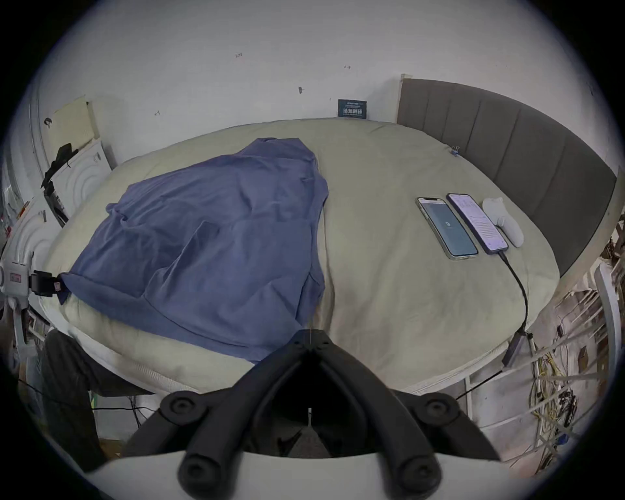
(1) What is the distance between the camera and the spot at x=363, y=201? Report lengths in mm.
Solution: Depth: 297 mm.
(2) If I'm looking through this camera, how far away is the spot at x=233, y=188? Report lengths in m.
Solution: Around 0.326 m.
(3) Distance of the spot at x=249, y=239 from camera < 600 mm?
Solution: Yep
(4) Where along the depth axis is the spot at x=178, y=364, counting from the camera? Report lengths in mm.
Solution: Depth: 138 mm.
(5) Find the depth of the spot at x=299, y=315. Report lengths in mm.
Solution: Estimated at 174 mm.
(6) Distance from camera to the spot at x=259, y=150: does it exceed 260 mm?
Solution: Yep
